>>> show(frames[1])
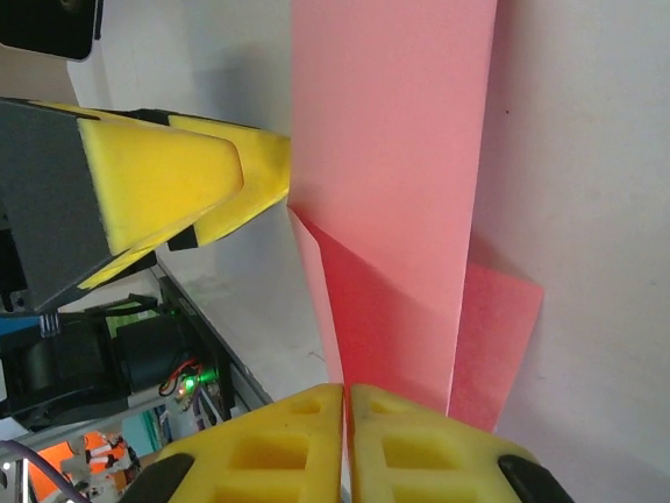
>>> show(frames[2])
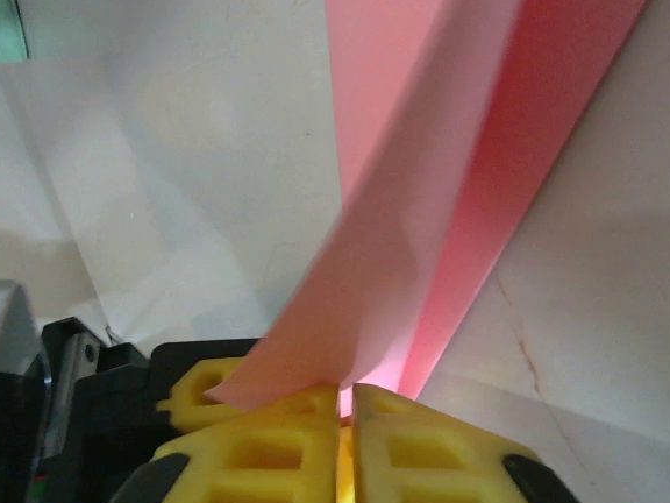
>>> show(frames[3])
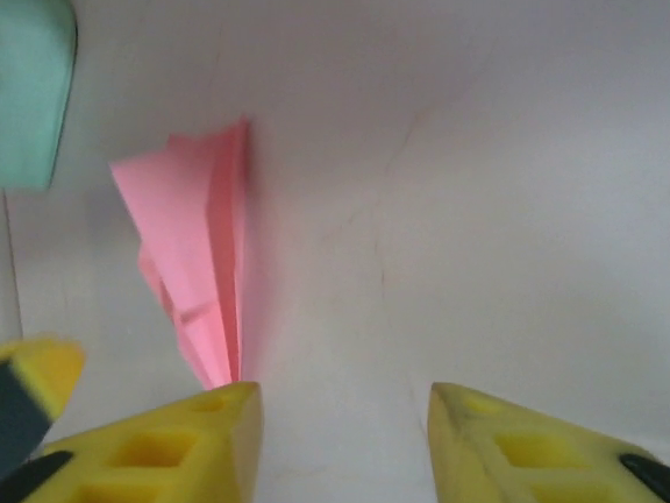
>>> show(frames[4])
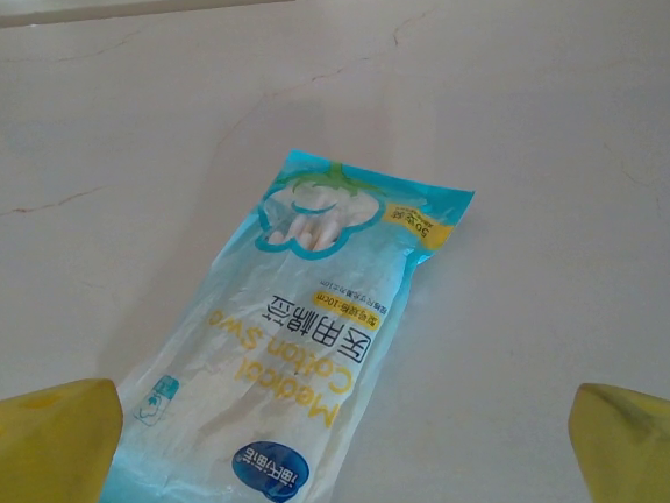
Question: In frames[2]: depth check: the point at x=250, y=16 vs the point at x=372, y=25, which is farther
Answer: the point at x=250, y=16

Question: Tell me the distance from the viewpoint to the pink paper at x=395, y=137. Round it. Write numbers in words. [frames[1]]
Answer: thirteen centimetres

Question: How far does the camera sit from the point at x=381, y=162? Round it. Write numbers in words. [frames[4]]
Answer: twenty-four centimetres

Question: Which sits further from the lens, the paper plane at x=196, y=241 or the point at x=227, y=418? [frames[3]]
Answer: the paper plane at x=196, y=241

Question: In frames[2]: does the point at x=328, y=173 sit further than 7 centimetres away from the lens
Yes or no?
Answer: yes

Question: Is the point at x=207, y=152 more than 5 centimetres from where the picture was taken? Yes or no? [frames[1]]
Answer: yes

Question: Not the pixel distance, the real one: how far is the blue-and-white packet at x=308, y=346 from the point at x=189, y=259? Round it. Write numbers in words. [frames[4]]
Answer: eight centimetres

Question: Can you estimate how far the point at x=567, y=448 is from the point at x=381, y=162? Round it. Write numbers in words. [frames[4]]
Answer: fifteen centimetres

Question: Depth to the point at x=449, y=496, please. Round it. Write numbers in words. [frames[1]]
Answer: six centimetres

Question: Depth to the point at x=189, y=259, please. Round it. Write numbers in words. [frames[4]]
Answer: twenty-two centimetres

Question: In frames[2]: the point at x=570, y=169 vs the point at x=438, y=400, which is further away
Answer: the point at x=438, y=400

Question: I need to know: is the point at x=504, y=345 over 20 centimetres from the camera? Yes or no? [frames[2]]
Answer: no

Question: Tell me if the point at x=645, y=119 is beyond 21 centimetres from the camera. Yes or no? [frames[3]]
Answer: no

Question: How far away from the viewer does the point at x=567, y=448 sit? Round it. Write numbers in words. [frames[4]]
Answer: fifteen centimetres

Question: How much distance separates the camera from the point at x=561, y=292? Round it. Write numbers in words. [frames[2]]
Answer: nine centimetres

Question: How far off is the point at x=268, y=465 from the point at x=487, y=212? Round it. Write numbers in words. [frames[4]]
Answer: fourteen centimetres

